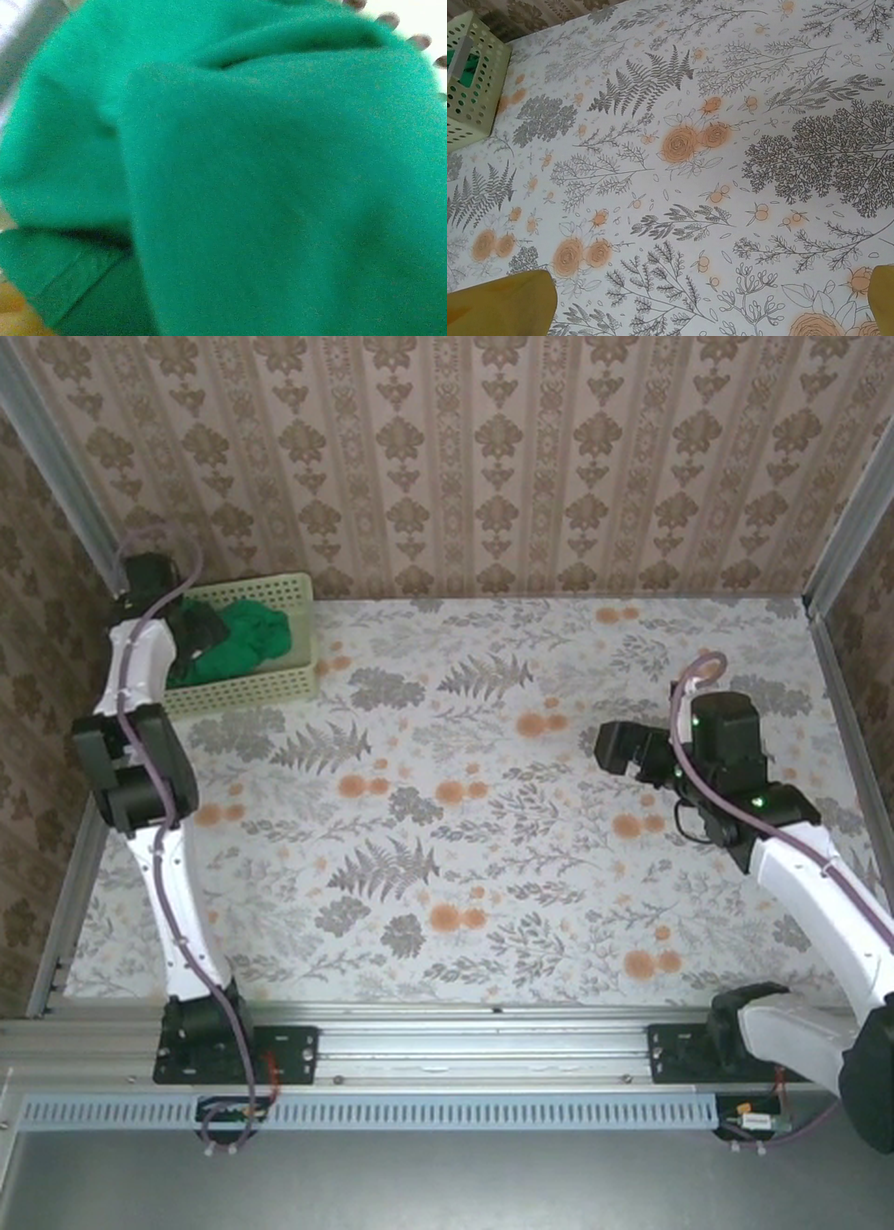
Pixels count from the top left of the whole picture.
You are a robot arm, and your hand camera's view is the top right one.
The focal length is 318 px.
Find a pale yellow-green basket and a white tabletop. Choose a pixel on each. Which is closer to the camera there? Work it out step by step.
Pale yellow-green basket: at (475, 82), depth ~ 49.8 cm
White tabletop: at (771, 90), depth ~ 32.7 cm
Compare the depths: 32.7 < 49.8
Closer: white tabletop
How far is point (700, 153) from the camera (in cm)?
32.9
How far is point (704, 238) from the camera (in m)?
0.29
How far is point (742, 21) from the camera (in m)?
0.38
